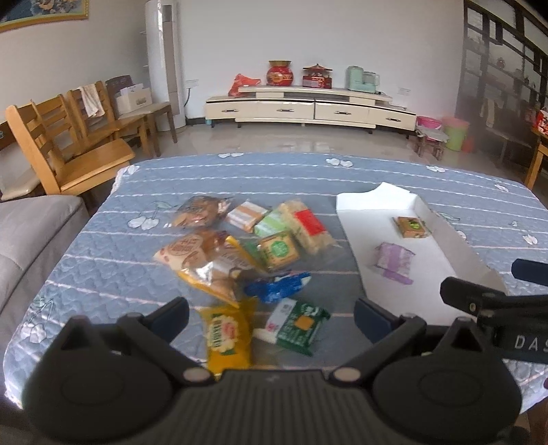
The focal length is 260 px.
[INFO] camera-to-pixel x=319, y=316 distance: 24.9 cm
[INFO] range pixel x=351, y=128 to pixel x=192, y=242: 266.4 cm
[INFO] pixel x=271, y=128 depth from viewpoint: 245.7 cm
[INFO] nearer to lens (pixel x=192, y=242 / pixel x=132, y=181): Pixel x=192, y=242
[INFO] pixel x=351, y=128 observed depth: 248.7 cm
